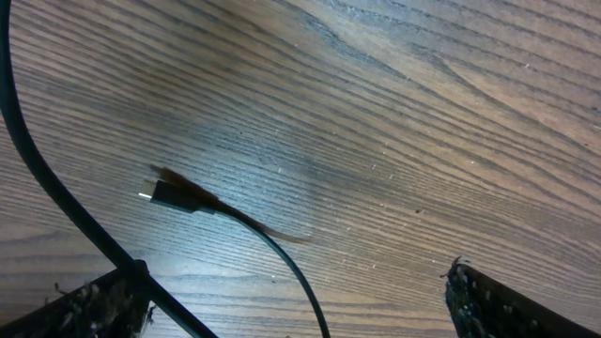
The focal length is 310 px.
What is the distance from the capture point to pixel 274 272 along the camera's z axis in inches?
8.06

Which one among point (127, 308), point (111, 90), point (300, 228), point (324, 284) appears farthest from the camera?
point (324, 284)

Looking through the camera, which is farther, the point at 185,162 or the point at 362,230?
the point at 362,230

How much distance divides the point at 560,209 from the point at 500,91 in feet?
0.338

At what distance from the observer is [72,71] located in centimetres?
14.0

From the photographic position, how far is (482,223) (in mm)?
200

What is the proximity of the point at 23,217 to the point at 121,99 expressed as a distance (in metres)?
0.097

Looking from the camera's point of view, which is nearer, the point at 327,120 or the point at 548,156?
the point at 327,120

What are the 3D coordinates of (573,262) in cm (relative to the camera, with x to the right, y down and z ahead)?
(20.1, 6.9, 22.4)

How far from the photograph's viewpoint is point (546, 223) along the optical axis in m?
0.204

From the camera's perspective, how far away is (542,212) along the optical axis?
0.656ft

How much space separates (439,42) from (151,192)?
0.170 metres

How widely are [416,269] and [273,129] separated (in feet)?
0.470

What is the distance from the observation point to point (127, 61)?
0.458 feet

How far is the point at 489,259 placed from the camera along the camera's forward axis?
0.707ft

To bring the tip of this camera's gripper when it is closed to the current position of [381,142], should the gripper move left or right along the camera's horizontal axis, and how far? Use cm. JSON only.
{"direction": "right", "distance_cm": 4.5}

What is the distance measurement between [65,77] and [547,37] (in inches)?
9.17

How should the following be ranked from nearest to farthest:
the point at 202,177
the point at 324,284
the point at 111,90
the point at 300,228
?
1. the point at 111,90
2. the point at 202,177
3. the point at 300,228
4. the point at 324,284

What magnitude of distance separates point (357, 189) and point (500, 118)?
87 mm

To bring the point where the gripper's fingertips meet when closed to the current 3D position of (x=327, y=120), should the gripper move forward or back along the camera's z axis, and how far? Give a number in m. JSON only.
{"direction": "forward", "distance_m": 0.065}

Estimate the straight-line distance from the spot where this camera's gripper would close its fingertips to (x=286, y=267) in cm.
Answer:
11.3

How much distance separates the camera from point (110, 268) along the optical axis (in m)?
0.193

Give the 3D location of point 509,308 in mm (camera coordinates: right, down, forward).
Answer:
(46, 31, 67)

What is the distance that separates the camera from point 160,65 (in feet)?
0.465

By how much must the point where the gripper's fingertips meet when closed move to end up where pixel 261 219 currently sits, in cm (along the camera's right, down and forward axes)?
(-2.3, -0.4, 8.9)

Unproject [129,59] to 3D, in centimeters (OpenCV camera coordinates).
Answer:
(-7.9, -5.1, 14.0)
